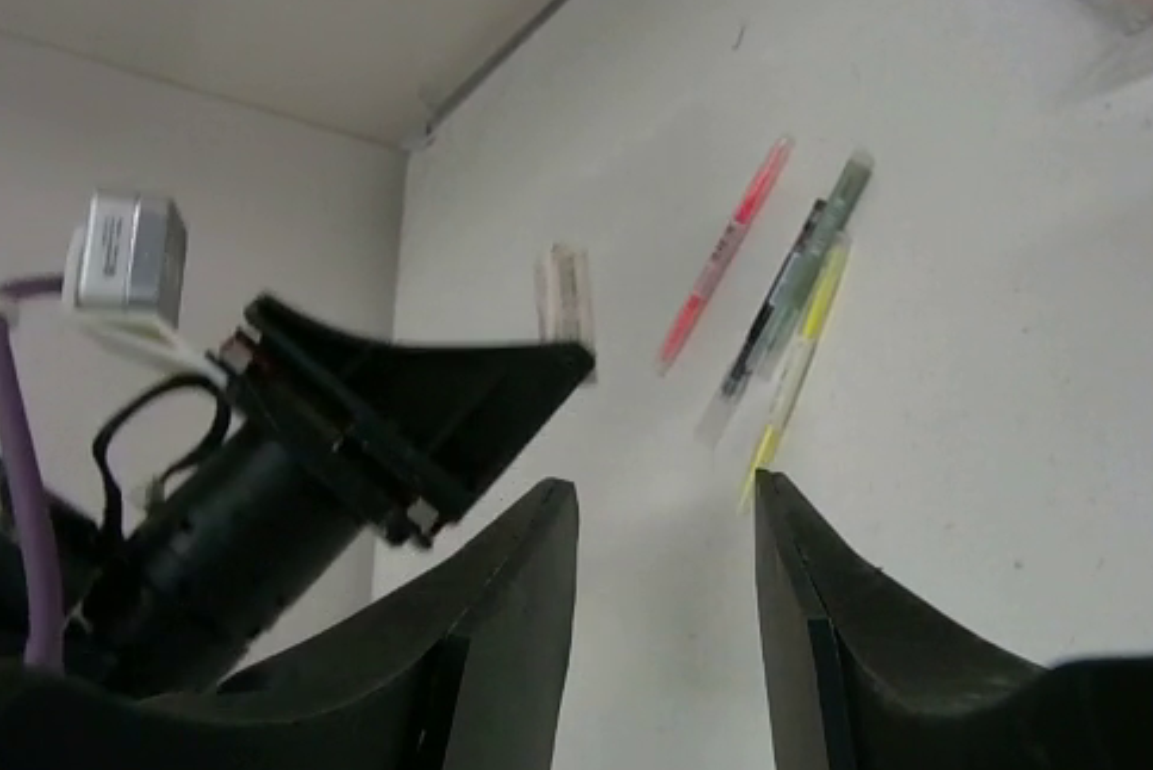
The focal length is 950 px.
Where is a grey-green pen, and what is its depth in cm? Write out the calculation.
Location: (854, 177)
Opposite edges: (758, 365), (864, 154)
Apparent span = sqrt((864 - 758)**2 + (365 - 154)**2) = 236 px
Actual span ~ 11.7 cm
Distance = focal length * actual span / apparent span = 950 * 11.7 / 236 = 47.1 cm
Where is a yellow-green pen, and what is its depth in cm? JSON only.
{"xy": [818, 313], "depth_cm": 45.5}
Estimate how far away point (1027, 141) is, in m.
0.383
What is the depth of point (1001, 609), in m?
0.357
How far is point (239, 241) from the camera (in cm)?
89.4
